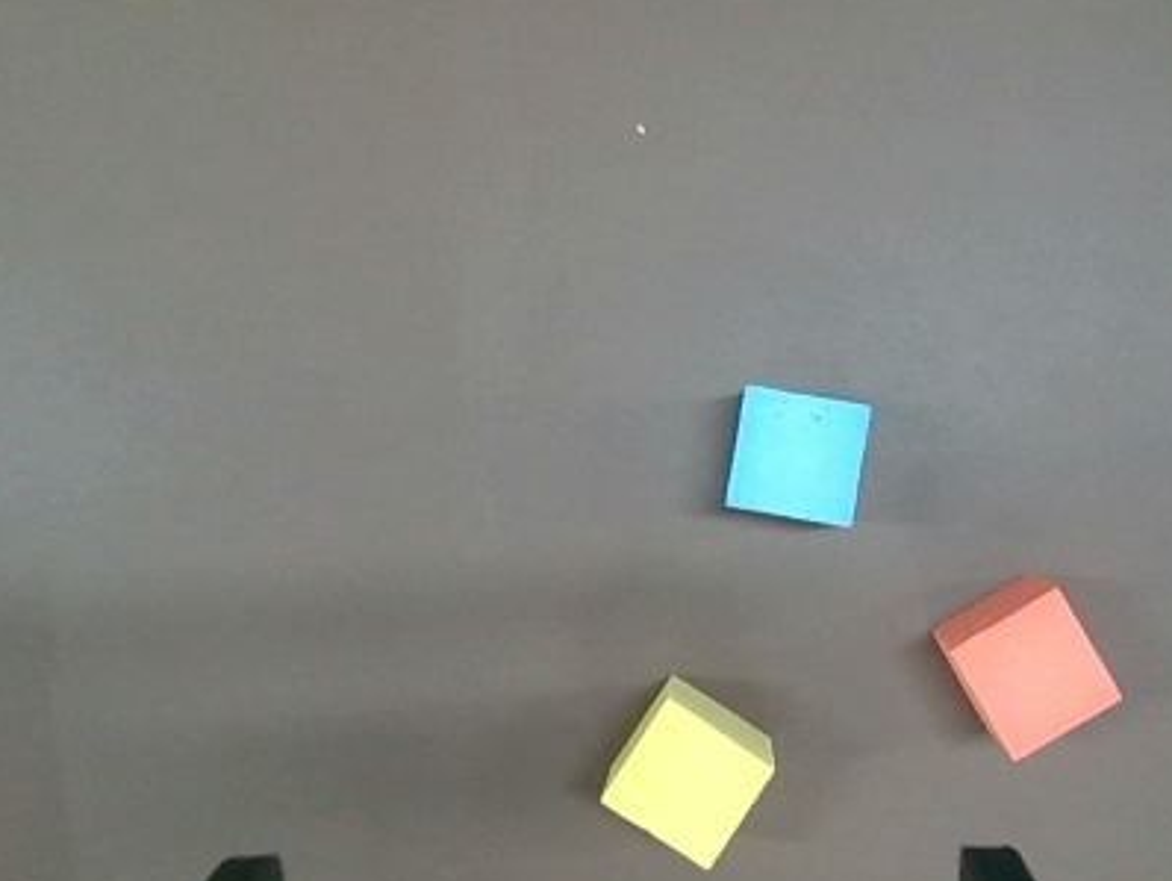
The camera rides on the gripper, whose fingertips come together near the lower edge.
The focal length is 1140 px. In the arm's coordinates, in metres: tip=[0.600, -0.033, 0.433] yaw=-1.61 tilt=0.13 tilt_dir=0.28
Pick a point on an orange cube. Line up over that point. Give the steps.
Orange cube: pixel (1035, 679)
Spot straight below the gripper: (707, 577)
Error right in the image: about 0.158 m
Error up in the image: about -0.046 m
Image right, in the arm's axes = (cos(yaw), sin(yaw)) = (cos(-1.61), sin(-1.61)) = (-0.039, -0.999)
Image up, in the arm's axes = (-sin(yaw), cos(yaw)) = (0.999, -0.039)
Move = error right * image right + error up * image up = 0.158 * (-0.039, -0.999) + (-0.046) * (0.999, -0.039) = (-0.052, -0.156) m
Target = tip + move = (0.600, -0.033) + (-0.052, -0.156) = (0.548, -0.189) m
Distance to move = sqrt((-0.052)^2 + (-0.156)^2) = 0.164 m
Lined up before moving (within 0.02 m)? 0.164 >= 0.02, so no
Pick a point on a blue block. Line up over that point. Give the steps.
Blue block: pixel (799, 449)
Spot straight below the gripper: (707, 577)
Error right in the image: about 0.045 m
Error up in the image: about 0.066 m
Image right, in the arm's axes = (cos(yaw), sin(yaw)) = (cos(-1.61), sin(-1.61)) = (-0.039, -0.999)
Image up, in the arm's axes = (-sin(yaw), cos(yaw)) = (0.999, -0.039)
Move = error right * image right + error up * image up = 0.045 * (-0.039, -0.999) + 0.066 * (0.999, -0.039) = (0.064, -0.048) m
Target = tip + move = (0.600, -0.033) + (0.064, -0.048) = (0.664, -0.081) m
Distance to move = sqrt(0.064^2 + (-0.048)^2) = 0.080 m
Lined up before moving (within 0.02 m)? 0.080 >= 0.02, so no
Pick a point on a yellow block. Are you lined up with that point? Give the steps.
Yellow block: pixel (696, 767)
Spot straight below the gripper: (707, 577)
Error right in the image: about -0.005 m
Error up in the image: about -0.084 m
Image right, in the arm's axes = (cos(yaw), sin(yaw)) = (cos(-1.61), sin(-1.61)) = (-0.039, -0.999)
Image up, in the arm's axes = (-sin(yaw), cos(yaw)) = (0.999, -0.039)
Move = error right * image right + error up * image up = -0.005 * (-0.039, -0.999) + (-0.084) * (0.999, -0.039) = (-0.084, 0.008) m
Target = tip + move = (0.600, -0.033) + (-0.084, 0.008) = (0.516, -0.025) m
Distance to move = sqrt((-0.084)^2 + 0.008^2) = 0.084 m
Lined up (within 0.02 m)? 0.084 >= 0.02, so no
